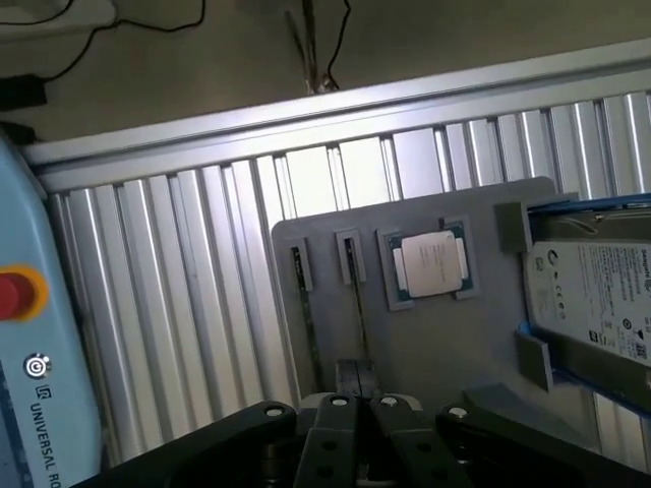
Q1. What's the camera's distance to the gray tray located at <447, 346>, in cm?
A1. Approximately 29.0 cm.

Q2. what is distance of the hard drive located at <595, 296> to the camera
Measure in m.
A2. Approximately 0.211 m.

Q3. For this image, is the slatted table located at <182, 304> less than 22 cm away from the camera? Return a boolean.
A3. False

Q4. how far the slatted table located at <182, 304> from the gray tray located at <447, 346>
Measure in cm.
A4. Approximately 19.7 cm.

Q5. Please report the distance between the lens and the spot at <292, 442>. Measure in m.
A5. Approximately 0.098 m.

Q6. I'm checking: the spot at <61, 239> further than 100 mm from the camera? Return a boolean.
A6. True

